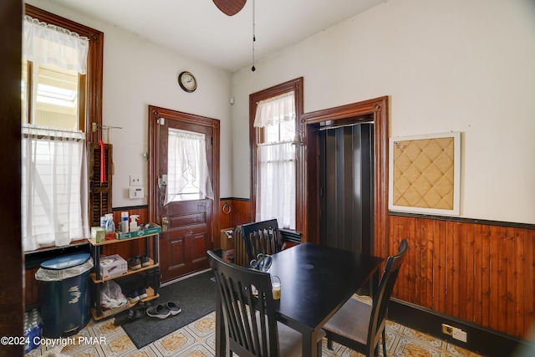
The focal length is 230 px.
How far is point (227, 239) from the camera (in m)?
3.676
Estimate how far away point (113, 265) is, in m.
2.461
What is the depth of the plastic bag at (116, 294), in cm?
251.0
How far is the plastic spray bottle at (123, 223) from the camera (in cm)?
265.4
